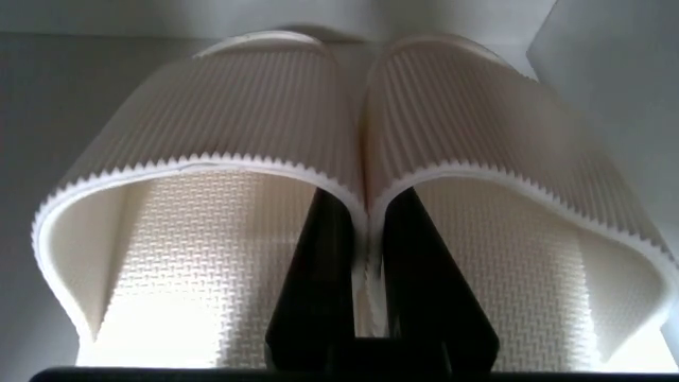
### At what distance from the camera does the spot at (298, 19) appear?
The scene depth at the spot at (298, 19) is 0.257 m.

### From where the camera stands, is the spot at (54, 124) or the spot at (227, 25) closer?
Between the spot at (54, 124) and the spot at (227, 25), the one closer to the camera is the spot at (54, 124).

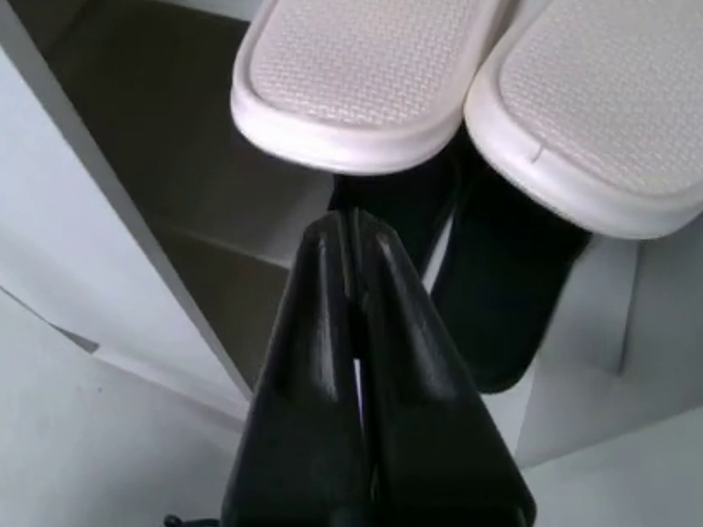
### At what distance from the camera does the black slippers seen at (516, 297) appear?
The scene depth at the black slippers seen at (516, 297) is 0.405 m.

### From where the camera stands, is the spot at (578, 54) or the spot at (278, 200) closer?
Between the spot at (578, 54) and the spot at (278, 200), the one closer to the camera is the spot at (578, 54).

